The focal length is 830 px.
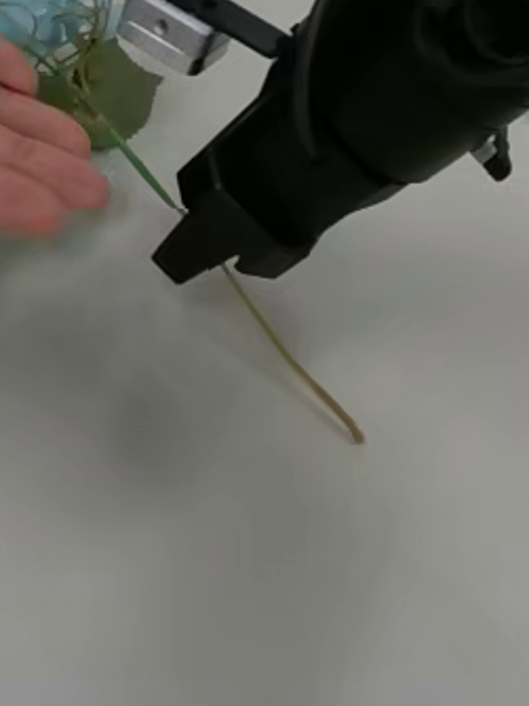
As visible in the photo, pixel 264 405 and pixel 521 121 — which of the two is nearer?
pixel 264 405

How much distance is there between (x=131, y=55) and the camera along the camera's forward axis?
51.2 cm

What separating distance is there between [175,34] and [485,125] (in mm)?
136

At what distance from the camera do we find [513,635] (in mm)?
417

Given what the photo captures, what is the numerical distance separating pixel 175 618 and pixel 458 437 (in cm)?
19.5

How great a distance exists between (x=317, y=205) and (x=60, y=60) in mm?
157

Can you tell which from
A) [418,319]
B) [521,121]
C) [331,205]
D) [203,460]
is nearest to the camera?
[331,205]

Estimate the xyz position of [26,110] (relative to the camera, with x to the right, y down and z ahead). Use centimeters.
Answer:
(-8.7, -8.9, 29.9)

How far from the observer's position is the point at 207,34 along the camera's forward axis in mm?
334

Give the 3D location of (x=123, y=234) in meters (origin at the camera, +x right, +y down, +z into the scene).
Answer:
(-0.075, -0.063, 0.439)

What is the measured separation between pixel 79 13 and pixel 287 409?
0.717 ft

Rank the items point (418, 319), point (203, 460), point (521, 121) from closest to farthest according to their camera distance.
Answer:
point (203, 460) → point (418, 319) → point (521, 121)

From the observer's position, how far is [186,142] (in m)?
0.494

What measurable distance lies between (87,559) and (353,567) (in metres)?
0.125

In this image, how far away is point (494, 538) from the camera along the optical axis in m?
0.442

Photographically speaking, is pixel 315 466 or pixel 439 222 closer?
pixel 315 466

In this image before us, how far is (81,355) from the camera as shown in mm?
394

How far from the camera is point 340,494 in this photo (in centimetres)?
41.6

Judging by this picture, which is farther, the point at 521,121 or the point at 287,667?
the point at 521,121

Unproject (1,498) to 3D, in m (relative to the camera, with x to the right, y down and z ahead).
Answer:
(-0.106, 0.058, 0.346)

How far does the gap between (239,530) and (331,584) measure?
5.0 cm

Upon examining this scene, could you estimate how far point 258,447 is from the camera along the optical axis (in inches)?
16.10

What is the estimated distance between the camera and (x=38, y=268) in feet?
1.336
